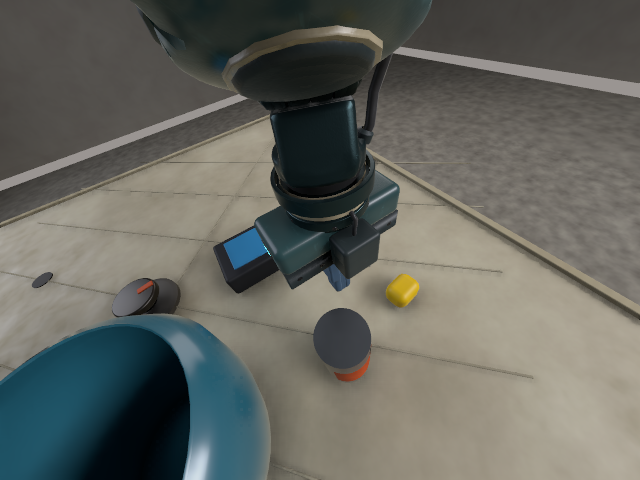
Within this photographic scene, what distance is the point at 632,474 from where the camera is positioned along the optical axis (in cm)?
20.5

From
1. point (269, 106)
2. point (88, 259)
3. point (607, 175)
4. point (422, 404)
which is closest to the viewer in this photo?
point (269, 106)

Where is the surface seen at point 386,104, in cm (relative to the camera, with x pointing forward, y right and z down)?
(235.8, 69.5, -141.6)

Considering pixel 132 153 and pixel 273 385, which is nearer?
pixel 273 385

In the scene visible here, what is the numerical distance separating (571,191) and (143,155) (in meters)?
3.60

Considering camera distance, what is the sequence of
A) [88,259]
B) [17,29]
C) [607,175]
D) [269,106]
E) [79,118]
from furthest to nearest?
[79,118] > [17,29] > [607,175] > [88,259] > [269,106]

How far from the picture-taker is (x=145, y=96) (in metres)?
2.74

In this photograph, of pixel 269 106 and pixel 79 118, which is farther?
pixel 79 118

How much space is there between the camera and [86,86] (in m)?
2.45

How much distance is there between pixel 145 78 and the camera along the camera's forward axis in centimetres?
264.9

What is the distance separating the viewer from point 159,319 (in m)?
0.18

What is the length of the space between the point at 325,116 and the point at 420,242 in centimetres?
33.4

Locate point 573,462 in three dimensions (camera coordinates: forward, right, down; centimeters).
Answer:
(21.4, 24.0, 21.1)

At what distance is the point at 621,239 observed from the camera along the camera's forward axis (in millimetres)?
1092

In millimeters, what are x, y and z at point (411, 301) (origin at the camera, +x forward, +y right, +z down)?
(330, 134, 90)

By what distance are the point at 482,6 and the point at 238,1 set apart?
13.165ft

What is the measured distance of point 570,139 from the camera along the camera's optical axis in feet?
5.25

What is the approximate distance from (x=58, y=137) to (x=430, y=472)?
4128 millimetres

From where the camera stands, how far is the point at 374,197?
16.8 cm

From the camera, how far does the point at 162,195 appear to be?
59.5 cm

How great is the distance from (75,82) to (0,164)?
4.063 ft

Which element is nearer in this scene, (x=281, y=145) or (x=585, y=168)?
(x=281, y=145)

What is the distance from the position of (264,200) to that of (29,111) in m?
3.65
